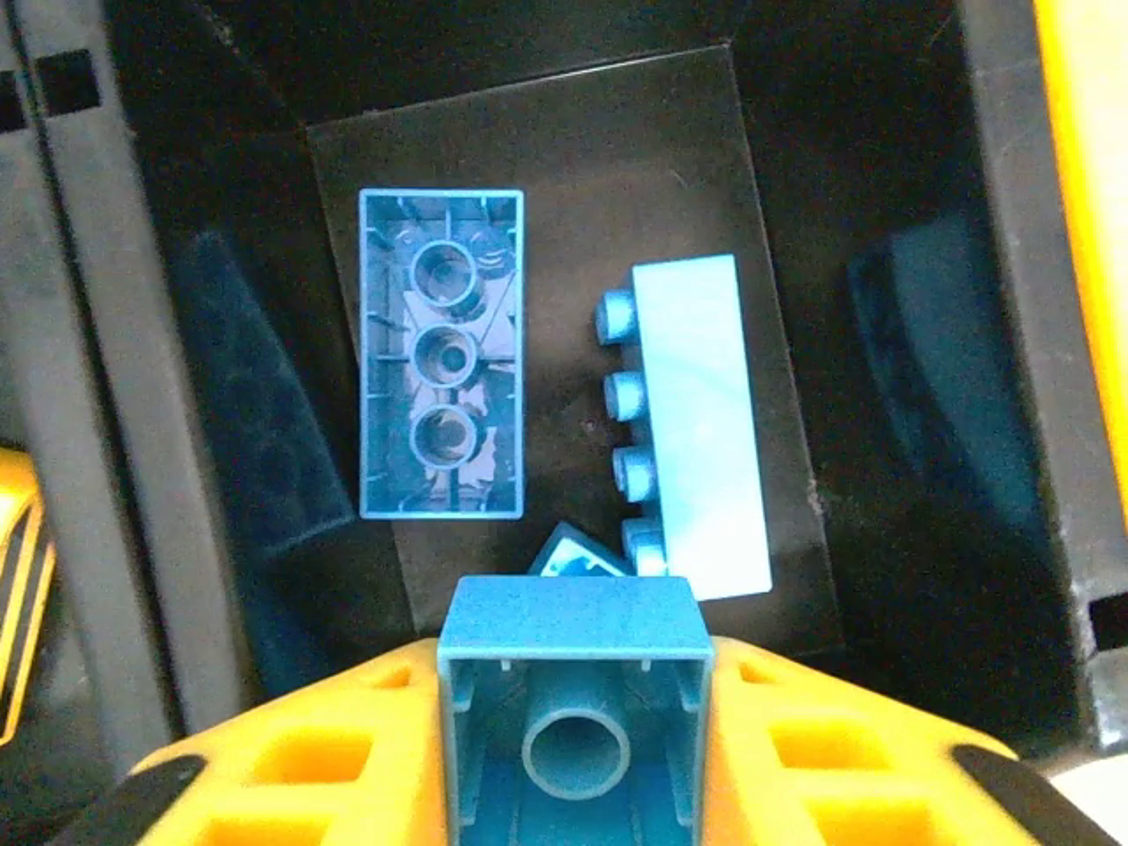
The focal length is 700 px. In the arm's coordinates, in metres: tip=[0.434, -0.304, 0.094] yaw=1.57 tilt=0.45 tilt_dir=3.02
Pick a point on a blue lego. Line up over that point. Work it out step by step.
Blue lego: pixel (575, 644)
Spot straight below the gripper: (576, 679)
Offset right in the image: about -0.001 m
Offset up in the image: about 0.010 m
Image right, in the arm's axes = (cos(yaw), sin(yaw)) = (cos(1.57), sin(1.57)) = (0.001, 1.000)
Image up, in the arm's axes = (-sin(yaw), cos(yaw)) = (-1.000, 0.001)
Move = offset right * image right + offset up * image up = -0.001 * (0.001, 1.000) + 0.010 * (-1.000, 0.001) = (-0.010, -0.001) m
Target = tip + move = (0.434, -0.304) + (-0.010, -0.001) = (0.424, -0.305) m
Distance to move = sqrt((-0.010)^2 + (-0.001)^2) = 0.010 m
Lined up before the move (within 0.02 m)? 0.010 < 0.02, so yes
